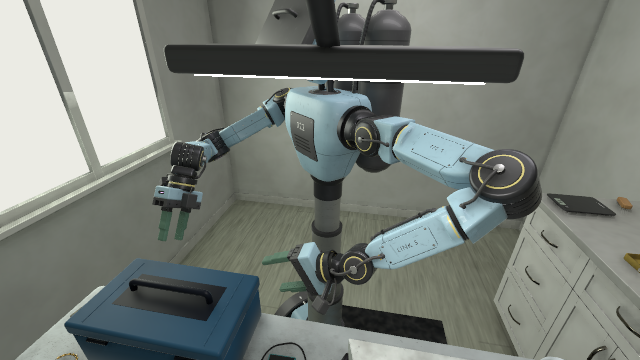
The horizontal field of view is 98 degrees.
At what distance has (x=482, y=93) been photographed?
2.279 m

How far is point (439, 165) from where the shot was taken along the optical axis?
0.537 m

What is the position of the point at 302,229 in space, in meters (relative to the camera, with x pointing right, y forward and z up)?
(-0.168, 2.694, -0.474)

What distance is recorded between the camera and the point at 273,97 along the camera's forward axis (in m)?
1.064

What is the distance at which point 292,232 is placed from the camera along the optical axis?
265.0 centimetres

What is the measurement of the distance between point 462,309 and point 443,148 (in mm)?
1799

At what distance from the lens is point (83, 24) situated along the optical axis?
1.374 m

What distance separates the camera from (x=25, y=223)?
3.805 ft

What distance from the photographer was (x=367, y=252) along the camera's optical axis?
540 millimetres

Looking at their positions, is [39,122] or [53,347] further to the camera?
[39,122]

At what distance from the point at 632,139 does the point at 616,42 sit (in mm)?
676

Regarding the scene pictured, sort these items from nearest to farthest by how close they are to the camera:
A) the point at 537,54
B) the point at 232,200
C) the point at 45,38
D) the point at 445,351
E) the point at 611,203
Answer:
1. the point at 445,351
2. the point at 45,38
3. the point at 611,203
4. the point at 537,54
5. the point at 232,200

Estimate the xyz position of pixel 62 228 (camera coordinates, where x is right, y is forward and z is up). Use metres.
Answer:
(-1.257, 1.372, -0.237)

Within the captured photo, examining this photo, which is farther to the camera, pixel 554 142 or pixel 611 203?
pixel 554 142

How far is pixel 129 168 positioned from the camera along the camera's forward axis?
1.645m

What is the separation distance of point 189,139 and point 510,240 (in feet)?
9.681

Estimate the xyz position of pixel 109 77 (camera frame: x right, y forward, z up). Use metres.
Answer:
(-1.148, 1.533, 0.559)

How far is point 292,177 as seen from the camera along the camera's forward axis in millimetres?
2942

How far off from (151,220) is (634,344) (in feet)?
7.984

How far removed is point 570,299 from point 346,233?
5.463 ft

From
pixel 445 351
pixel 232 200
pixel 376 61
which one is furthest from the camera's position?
pixel 232 200

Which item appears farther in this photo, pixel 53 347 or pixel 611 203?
pixel 611 203

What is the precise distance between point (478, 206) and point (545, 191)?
2540 millimetres
